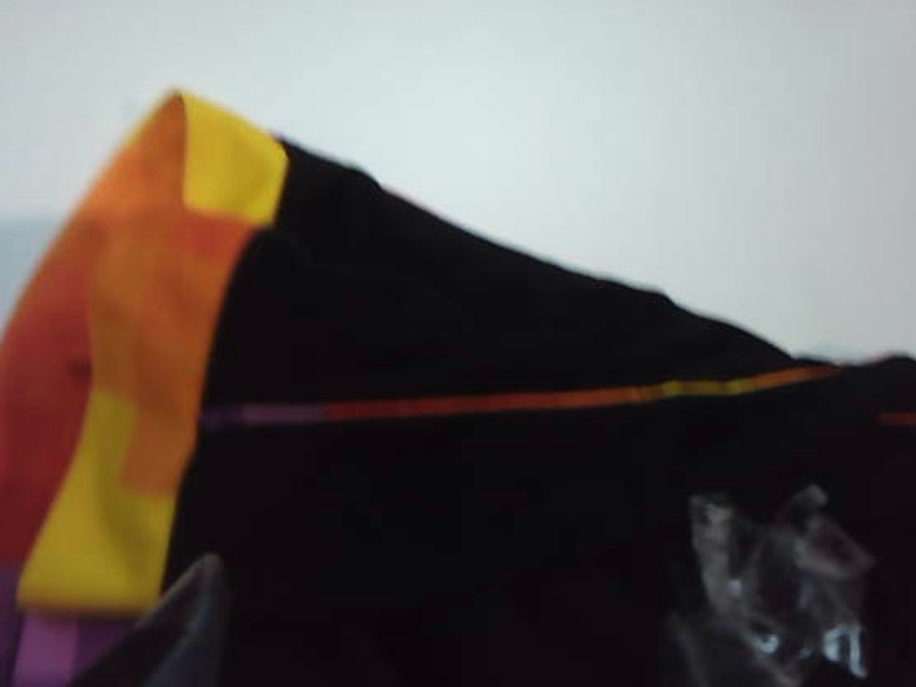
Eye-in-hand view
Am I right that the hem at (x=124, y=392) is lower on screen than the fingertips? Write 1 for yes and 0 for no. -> 0.
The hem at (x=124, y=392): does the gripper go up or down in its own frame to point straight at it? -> In the gripper's frame, pointing straight at the hem at (x=124, y=392) requires the gripper to move down.
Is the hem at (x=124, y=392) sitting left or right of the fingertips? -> To reach the hem at (x=124, y=392), the hand has to go left.
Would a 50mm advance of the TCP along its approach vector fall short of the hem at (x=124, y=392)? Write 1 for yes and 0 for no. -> 1
